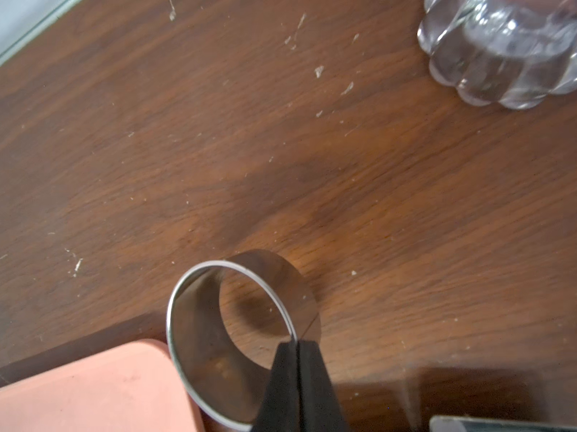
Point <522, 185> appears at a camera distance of 133 millimeters.
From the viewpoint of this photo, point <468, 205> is 137 millimeters away.
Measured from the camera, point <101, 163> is 201 millimeters away.
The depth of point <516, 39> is 121 millimeters.
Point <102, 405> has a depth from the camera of 180 millimeters.
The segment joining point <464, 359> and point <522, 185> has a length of 94 millimeters.
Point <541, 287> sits 127 millimeters from the camera.
